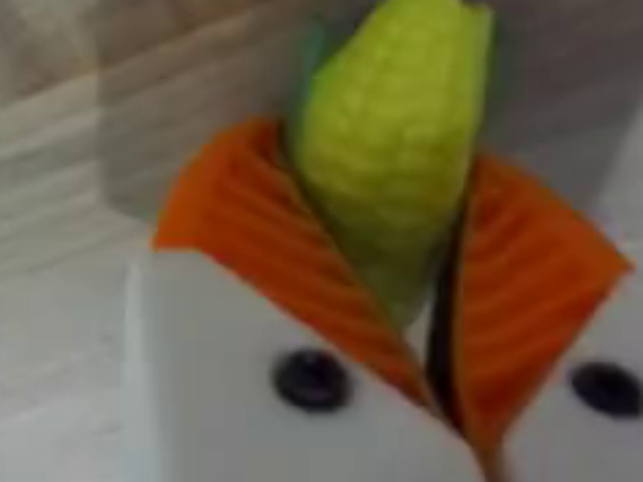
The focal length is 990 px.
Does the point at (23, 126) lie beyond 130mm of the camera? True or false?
true

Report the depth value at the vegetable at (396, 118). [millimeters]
approx. 186mm

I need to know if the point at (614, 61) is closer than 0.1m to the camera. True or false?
false

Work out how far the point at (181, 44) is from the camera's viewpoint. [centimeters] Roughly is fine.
approx. 20cm

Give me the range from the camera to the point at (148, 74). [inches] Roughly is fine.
approx. 8in

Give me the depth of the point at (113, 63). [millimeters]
approx. 197mm

